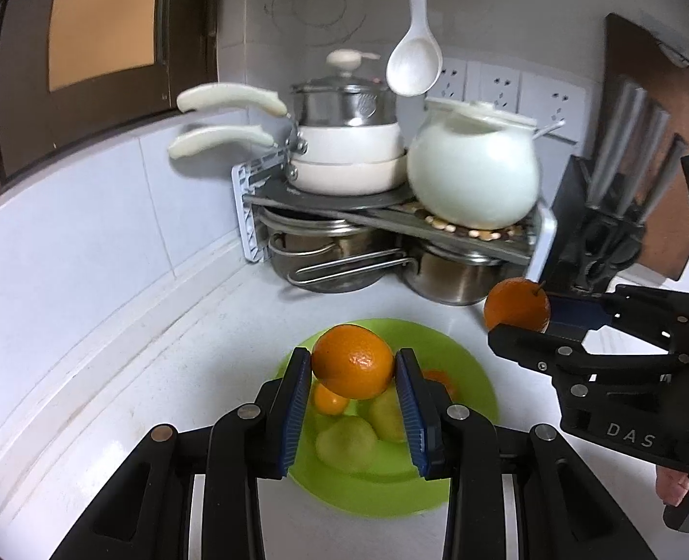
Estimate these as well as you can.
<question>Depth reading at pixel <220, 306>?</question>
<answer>39.9cm</answer>
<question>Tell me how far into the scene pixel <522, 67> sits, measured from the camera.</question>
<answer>30.3cm</answer>
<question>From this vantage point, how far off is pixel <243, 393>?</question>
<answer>28.8cm</answer>
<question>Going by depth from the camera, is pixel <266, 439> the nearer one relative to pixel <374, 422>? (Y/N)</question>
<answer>Y</answer>
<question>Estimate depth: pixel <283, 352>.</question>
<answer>33.8cm</answer>
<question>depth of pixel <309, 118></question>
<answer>33.1cm</answer>
